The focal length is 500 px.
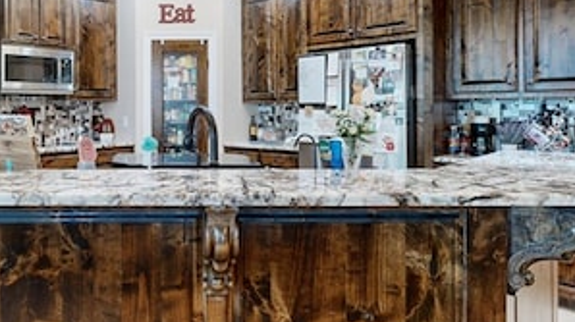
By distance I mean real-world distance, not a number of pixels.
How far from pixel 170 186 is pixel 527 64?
11.1 ft

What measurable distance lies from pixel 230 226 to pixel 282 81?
13.3ft

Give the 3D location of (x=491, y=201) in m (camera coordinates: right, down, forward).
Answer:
(0.47, 0.09, 1.35)

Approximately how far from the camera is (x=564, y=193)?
1417 mm

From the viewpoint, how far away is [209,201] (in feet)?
4.13

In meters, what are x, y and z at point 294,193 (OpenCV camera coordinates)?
(0.00, 0.08, 1.30)

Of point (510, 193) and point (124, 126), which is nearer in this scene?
point (510, 193)

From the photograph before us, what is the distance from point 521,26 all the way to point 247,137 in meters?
2.92

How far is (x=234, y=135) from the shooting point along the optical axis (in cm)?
567

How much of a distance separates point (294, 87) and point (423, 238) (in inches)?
152

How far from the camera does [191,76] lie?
5.34m

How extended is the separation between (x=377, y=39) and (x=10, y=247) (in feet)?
11.7

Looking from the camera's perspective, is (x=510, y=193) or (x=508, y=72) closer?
(x=510, y=193)

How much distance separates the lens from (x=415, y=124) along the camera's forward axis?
4195mm

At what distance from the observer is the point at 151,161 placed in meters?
3.05

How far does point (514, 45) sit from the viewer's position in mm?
4021

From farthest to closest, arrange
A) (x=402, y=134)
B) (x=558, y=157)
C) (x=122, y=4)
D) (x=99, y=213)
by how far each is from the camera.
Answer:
(x=122, y=4) → (x=402, y=134) → (x=558, y=157) → (x=99, y=213)

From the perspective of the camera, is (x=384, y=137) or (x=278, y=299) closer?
(x=278, y=299)

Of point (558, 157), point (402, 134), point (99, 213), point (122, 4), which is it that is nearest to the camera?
point (99, 213)

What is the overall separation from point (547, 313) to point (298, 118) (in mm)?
3168

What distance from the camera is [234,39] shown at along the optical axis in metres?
5.55

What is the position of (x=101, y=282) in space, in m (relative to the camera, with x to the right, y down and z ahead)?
(-0.52, 0.33, 1.35)

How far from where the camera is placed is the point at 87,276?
1338mm
